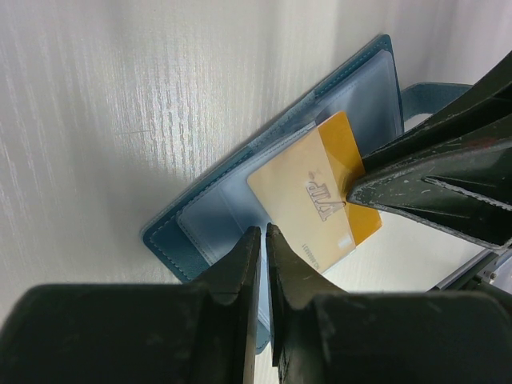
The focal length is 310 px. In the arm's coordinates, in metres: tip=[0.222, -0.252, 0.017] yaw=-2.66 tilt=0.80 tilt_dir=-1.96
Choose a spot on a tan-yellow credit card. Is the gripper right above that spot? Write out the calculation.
Tan-yellow credit card: at (296, 186)
Where the gripper would land: (253, 227)
Error right in the image ≈ 0.019 m
Error up in the image ≈ 0.021 m
Image right, in the arm's axes = (cos(yaw), sin(yaw)) = (cos(-2.66), sin(-2.66)) = (-0.886, -0.463)
Image up, in the arm's axes = (-sin(yaw), cos(yaw)) = (0.463, -0.886)
Move = error right × image right + error up × image up = 0.019 × (-0.886, -0.463) + 0.021 × (0.463, -0.886) = (-0.007, -0.027) m
Goal = tip + move = (0.222, -0.252) + (-0.007, -0.027) = (0.215, -0.279) m
Length of the move = √((-0.007)² + (-0.027)²) = 0.028 m
Lined up (within 0.02 m)? 0.028 ≥ 0.02, so no
